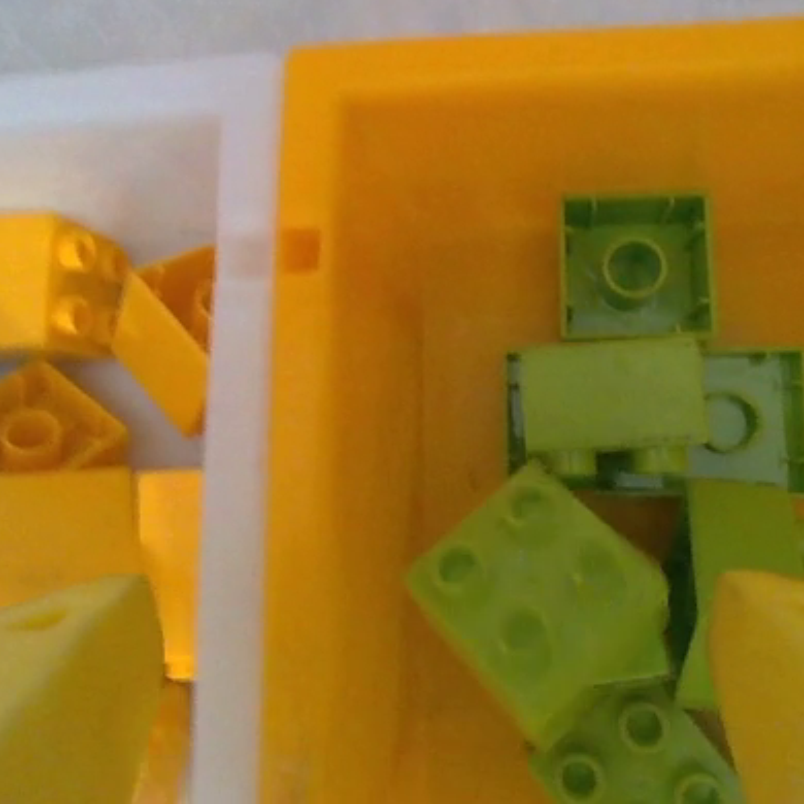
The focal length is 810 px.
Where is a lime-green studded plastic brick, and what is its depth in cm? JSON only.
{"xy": [537, 592], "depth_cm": 14.0}
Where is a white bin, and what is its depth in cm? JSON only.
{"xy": [155, 153], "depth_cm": 15.0}
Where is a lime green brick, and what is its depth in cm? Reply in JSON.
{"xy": [631, 751], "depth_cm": 15.6}
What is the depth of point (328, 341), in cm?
12.1
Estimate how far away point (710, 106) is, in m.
0.128
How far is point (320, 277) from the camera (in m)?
0.123
